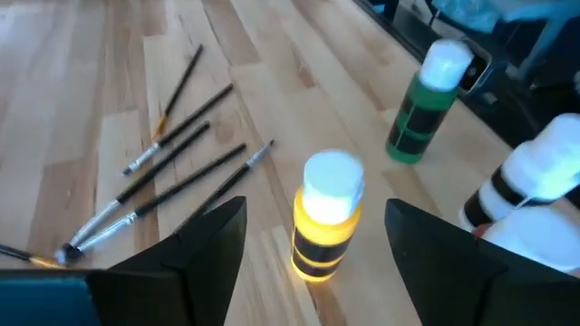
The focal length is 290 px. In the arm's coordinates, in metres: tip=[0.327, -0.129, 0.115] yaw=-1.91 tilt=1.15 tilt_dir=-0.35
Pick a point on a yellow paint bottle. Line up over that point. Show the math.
Yellow paint bottle: pixel (328, 217)
Spot straight below the gripper: (305, 313)
Error right in the image ≈ 0.006 m
Error up in the image ≈ 0.012 m
Image right, in the arm's axes = (cos(yaw), sin(yaw)) = (cos(-1.91), sin(-1.91)) = (-0.333, -0.943)
Image up, in the arm's axes = (-sin(yaw), cos(yaw)) = (0.943, -0.333)
Move = error right * image right + error up * image up = 0.006 * (-0.333, -0.943) + 0.012 * (0.943, -0.333) = (0.009, -0.010) m
Goal = tip + move = (0.327, -0.129) + (0.009, -0.010) = (0.336, -0.139) m
Distance to move = sqrt(0.009^2 + (-0.010)^2) = 0.013 m
Lined up to begin with (within 0.02 m)? 0.013 < 0.02, so yes
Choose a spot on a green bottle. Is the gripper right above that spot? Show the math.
Green bottle: pixel (426, 103)
Spot straight below the gripper: (305, 313)
Error right in the image ≈ 0.086 m
Error up in the image ≈ 0.114 m
Image right, in the arm's axes = (cos(yaw), sin(yaw)) = (cos(-1.91), sin(-1.91)) = (-0.333, -0.943)
Image up, in the arm's axes = (-sin(yaw), cos(yaw)) = (0.943, -0.333)
Move = error right * image right + error up * image up = 0.086 * (-0.333, -0.943) + 0.114 * (0.943, -0.333) = (0.079, -0.119) m
Goal = tip + move = (0.327, -0.129) + (0.079, -0.119) = (0.406, -0.248) m
Distance to move = sqrt(0.079^2 + (-0.119)^2) = 0.143 m
Lined up (within 0.02 m)? 0.143 >= 0.02, so no
